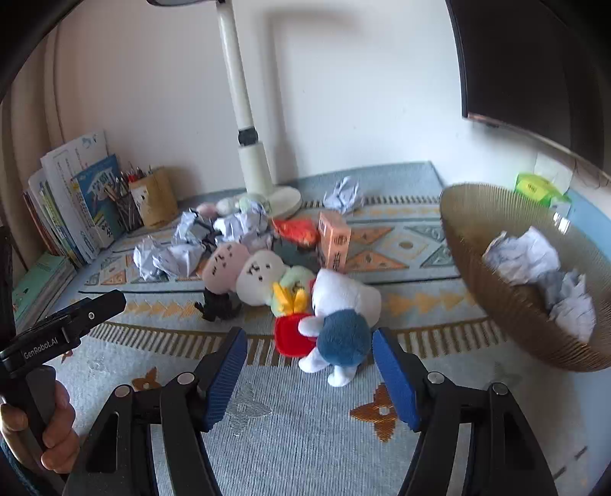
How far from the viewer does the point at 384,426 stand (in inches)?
4.85

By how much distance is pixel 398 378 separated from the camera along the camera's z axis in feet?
0.265

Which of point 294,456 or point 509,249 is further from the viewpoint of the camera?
point 509,249

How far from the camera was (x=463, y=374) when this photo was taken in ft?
0.449

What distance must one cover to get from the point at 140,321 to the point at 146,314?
1.2 centimetres

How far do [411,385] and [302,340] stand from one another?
0.096 meters

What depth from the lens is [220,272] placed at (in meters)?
0.199

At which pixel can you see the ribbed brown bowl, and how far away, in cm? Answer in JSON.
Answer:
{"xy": [497, 290], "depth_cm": 10.8}

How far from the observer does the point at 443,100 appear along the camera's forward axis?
0.308 metres

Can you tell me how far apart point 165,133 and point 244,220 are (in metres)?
0.364

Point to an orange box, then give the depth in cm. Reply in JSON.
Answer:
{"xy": [334, 240], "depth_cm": 21.5}

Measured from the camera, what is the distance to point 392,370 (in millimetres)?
88

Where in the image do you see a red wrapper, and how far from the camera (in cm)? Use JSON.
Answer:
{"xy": [298, 229], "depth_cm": 24.0}

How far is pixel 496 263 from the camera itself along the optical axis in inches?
7.08

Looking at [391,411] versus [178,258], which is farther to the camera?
[178,258]

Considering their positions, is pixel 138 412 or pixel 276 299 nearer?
pixel 138 412

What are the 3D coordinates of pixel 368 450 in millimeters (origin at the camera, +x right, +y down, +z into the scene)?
(38, 112, 112)

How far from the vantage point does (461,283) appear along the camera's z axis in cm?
20.8

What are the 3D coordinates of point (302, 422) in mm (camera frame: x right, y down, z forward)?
(-4, 101, 134)

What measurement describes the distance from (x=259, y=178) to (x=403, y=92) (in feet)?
1.045
